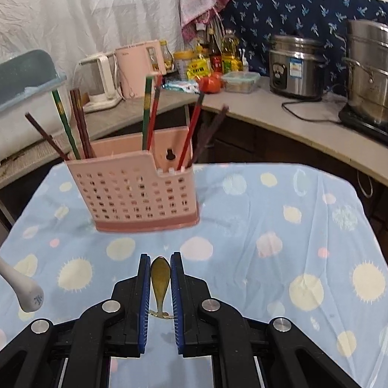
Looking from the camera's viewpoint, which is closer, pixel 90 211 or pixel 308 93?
pixel 90 211

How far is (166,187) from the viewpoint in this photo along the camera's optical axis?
0.328 m

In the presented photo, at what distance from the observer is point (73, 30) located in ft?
2.226

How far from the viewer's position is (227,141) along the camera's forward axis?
965 millimetres

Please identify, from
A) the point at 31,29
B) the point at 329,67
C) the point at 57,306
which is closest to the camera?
the point at 57,306

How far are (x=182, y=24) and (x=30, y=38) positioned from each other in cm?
76.5

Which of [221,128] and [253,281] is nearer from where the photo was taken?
[253,281]

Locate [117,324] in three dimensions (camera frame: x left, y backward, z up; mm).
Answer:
(25, -66, -44)

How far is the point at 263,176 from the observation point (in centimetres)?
44.0

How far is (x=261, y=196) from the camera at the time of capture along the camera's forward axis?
40.9 cm

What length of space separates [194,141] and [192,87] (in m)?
0.244

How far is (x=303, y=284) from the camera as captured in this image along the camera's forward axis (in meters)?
0.267

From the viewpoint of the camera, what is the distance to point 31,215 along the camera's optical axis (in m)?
0.417

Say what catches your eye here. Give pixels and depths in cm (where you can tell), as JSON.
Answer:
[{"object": "pink perforated utensil holder", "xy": [138, 196], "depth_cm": 33.4}, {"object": "slim brass spoon", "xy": [160, 282], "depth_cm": 11.6}, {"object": "light blue dotted cloth", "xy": [290, 253], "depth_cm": 31.2}, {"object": "steel pot", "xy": [383, 73]}]

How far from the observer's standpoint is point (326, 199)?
381 millimetres

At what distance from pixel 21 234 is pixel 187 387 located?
41.6 cm

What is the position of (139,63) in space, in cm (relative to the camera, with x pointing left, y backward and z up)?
(19.4, -78.9, 51.7)

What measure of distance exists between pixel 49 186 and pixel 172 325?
0.444 m
